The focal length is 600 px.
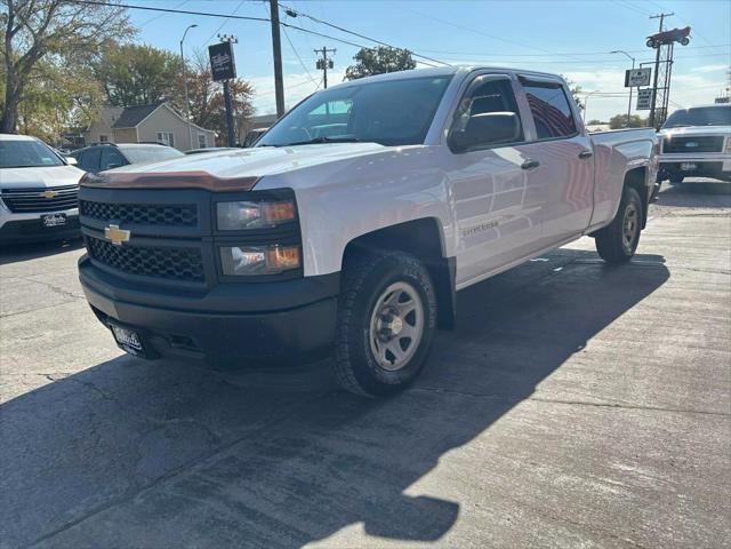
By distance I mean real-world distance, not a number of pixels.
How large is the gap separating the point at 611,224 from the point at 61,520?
240 inches

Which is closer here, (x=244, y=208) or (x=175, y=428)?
(x=244, y=208)

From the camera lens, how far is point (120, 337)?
3471mm

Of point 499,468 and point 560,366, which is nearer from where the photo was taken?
point 499,468

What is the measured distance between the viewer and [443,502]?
2576 millimetres

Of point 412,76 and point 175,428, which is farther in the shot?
point 412,76

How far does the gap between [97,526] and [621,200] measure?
20.1ft

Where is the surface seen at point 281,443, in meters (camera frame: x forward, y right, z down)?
(3.14, -0.44, 0.89)

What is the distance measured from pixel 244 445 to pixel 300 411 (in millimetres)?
468

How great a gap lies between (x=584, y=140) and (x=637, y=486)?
381 centimetres

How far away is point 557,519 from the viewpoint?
2443 mm

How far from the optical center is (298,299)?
2828mm

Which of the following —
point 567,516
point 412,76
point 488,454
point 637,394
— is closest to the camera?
point 567,516

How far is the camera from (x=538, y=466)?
112 inches

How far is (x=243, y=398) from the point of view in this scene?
371 centimetres

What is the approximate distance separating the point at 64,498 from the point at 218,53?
19.3 metres

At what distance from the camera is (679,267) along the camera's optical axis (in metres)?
6.91

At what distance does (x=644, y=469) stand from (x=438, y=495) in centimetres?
101

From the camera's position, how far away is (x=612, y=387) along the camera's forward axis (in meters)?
3.71

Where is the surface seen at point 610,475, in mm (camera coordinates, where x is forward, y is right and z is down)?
(2760, 1134, 928)

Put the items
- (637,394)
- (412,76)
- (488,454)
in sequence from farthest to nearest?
(412,76), (637,394), (488,454)

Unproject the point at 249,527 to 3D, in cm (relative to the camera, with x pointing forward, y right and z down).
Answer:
(245, -48, 104)

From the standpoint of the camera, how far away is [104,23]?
1252 inches
